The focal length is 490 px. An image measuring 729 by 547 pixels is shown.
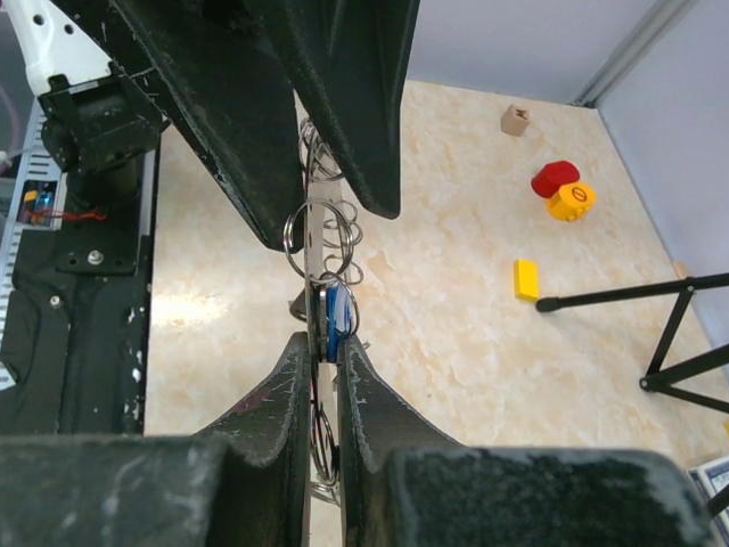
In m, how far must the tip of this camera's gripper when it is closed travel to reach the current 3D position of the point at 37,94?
0.36

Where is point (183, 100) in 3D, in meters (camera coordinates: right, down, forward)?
(-0.041, -0.040, 0.111)

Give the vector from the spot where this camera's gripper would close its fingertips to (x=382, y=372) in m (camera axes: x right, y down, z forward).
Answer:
(0.028, 0.079, 0.353)

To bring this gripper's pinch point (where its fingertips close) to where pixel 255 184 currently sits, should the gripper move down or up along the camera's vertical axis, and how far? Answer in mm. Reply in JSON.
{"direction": "up", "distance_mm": 44}

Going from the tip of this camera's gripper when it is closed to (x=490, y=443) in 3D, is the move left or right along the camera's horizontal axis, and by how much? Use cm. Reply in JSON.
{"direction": "right", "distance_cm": 13.8}

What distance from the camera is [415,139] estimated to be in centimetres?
68.4

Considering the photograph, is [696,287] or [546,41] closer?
[696,287]

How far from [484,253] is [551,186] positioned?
16.1 cm

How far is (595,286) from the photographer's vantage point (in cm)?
65.7

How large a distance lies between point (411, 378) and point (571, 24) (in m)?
0.62

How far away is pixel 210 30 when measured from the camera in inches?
4.19

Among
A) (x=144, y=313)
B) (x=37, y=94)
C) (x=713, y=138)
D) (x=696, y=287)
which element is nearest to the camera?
(x=37, y=94)

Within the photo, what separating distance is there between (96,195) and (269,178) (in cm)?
40.7

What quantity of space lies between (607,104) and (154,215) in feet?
2.56

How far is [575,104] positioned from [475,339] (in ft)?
1.92

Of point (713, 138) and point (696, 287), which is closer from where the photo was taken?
point (696, 287)

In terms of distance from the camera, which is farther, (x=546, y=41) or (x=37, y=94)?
(x=546, y=41)

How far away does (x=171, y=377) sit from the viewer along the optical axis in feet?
1.42

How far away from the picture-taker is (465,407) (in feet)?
1.68

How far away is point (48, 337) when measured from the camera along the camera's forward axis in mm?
409

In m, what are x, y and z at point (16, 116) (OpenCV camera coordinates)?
(-0.370, -0.167, 0.503)

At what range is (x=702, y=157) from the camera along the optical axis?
72.5cm

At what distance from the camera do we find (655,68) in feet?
2.60

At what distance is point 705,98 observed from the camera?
0.72m

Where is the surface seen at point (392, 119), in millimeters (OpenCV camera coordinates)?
(6, -36, 117)

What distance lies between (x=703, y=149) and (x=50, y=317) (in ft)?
2.78

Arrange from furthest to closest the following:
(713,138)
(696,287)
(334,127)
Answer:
1. (713,138)
2. (696,287)
3. (334,127)
